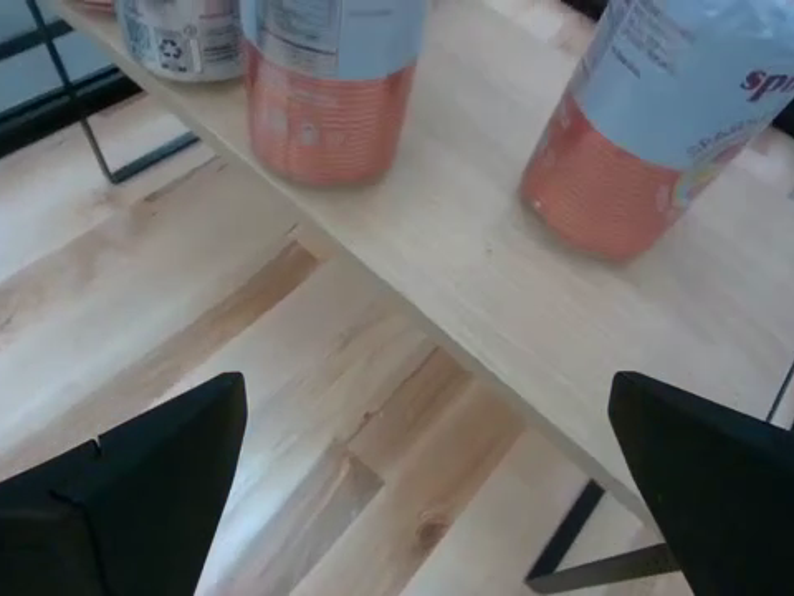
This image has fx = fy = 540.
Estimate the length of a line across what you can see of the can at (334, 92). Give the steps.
True size ≈ 5.8 cm
Edges: (248, 92), (409, 92)
Size in pixels = 409 - 248 = 161 px
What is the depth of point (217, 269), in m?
0.367
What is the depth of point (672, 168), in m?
0.183
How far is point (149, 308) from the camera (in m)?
0.343
